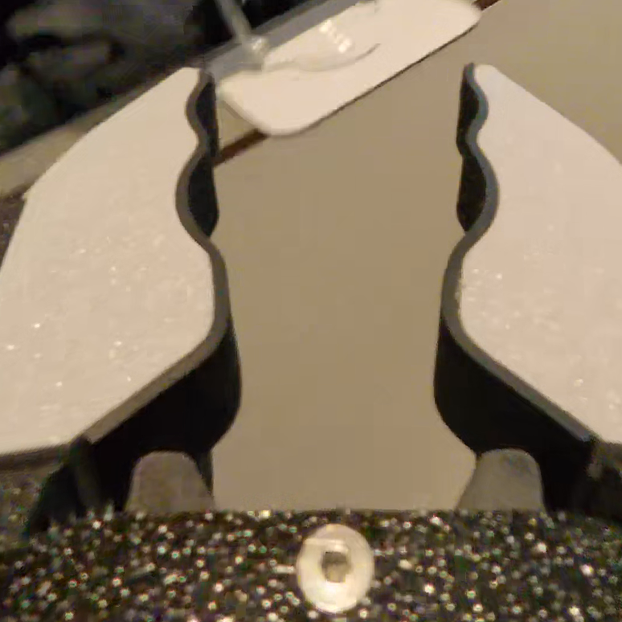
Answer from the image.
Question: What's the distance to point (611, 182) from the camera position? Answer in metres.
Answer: ~0.094 m

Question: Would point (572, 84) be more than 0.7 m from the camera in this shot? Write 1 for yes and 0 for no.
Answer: 0

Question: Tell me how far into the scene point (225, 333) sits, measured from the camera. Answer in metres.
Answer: ~0.077 m

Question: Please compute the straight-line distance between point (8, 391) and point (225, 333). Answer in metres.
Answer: ~0.022 m

